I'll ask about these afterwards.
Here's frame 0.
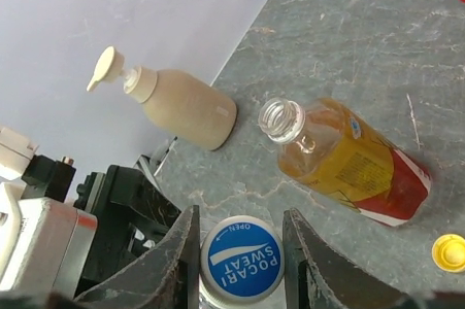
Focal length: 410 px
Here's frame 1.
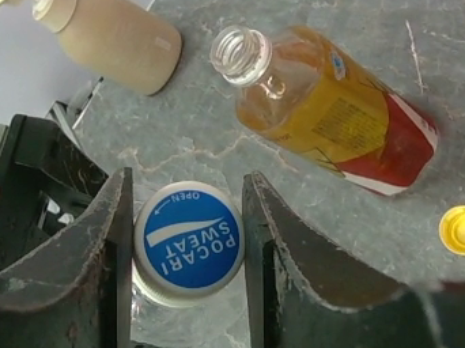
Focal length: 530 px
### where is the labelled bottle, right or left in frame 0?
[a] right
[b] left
[a]

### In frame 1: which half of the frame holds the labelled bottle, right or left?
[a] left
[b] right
[b]

